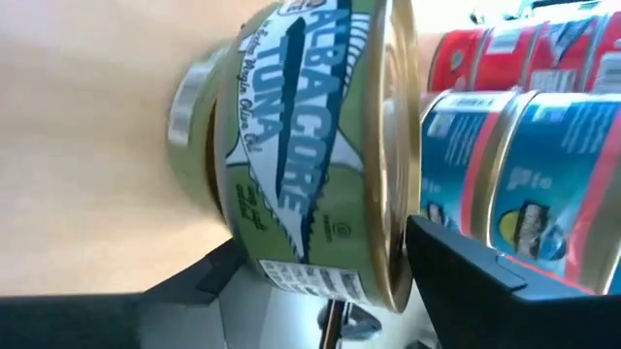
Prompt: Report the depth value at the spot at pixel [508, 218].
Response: 4.6in

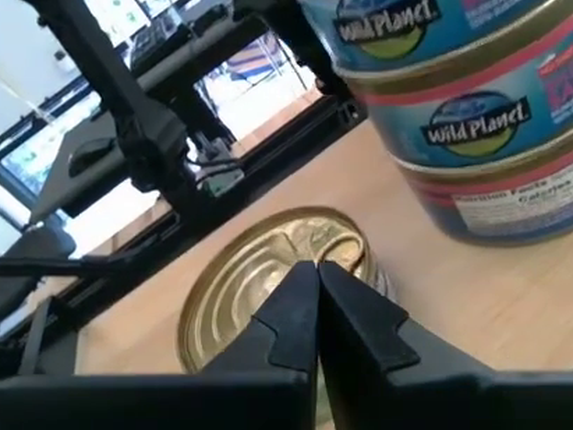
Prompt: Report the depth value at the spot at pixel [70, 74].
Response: 107.1in

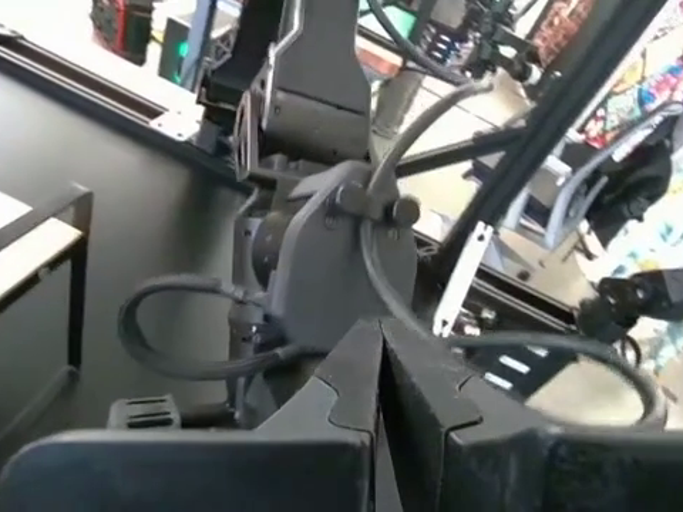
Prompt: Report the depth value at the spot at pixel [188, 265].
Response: 19.2in

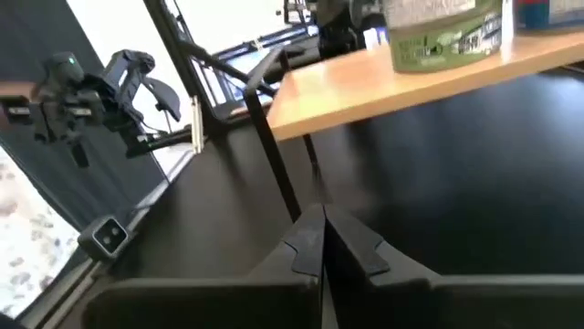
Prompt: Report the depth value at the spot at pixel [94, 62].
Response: 85.6in

